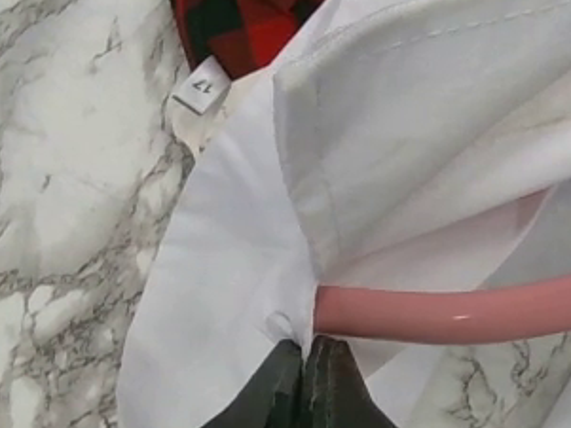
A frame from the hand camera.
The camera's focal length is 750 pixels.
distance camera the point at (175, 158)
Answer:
Somewhere near 41.4 centimetres.
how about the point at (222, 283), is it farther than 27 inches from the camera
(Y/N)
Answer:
N
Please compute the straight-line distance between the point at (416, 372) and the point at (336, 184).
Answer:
24.4 centimetres or so.
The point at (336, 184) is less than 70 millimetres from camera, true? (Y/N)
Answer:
N
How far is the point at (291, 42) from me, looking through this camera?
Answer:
It's roughly 33.5 centimetres from the lens.
